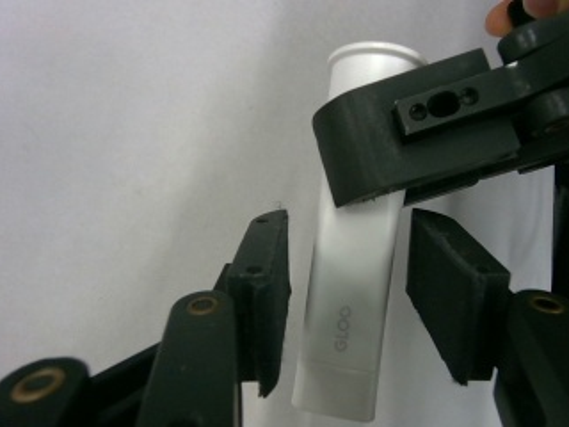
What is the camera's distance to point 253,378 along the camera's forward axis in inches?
2.86

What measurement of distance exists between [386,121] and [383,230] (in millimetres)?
25

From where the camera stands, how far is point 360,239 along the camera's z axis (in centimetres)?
8.8

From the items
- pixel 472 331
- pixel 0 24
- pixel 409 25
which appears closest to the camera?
pixel 472 331

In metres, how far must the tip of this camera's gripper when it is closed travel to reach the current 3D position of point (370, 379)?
0.039

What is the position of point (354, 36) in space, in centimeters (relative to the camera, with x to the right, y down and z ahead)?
(3.5, -8.8, 19.0)

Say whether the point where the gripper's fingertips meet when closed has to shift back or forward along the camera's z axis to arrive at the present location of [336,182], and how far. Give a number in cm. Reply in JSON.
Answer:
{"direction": "back", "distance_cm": 2.8}

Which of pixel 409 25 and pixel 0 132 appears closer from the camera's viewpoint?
pixel 0 132

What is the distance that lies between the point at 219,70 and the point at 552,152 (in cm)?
13.6

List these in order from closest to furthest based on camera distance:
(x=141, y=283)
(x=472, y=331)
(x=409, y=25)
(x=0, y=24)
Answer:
(x=472, y=331), (x=141, y=283), (x=0, y=24), (x=409, y=25)

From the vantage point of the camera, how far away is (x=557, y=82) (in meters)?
0.063

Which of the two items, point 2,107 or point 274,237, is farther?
point 2,107

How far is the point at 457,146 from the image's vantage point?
75 mm

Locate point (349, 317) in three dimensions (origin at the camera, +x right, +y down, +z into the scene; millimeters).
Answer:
(15, 24, 89)

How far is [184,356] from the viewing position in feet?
0.182

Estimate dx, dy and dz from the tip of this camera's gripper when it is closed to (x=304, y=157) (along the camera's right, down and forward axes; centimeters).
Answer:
(-1.0, -3.2, 5.8)

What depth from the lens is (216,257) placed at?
0.155 m

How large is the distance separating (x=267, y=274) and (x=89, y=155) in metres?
0.122

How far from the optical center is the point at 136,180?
0.160 metres

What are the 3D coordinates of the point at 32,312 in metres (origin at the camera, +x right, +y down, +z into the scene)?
(-0.088, 0.035, 0.144)

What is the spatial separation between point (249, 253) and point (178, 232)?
0.281ft

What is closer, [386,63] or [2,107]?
[386,63]

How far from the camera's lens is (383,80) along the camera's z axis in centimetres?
7.9

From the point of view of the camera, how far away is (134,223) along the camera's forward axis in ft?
0.510

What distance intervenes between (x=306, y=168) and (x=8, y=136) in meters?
0.118

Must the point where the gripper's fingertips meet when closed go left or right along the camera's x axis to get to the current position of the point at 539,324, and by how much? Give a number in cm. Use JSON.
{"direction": "right", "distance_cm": 2.2}

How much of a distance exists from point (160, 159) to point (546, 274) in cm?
18.2
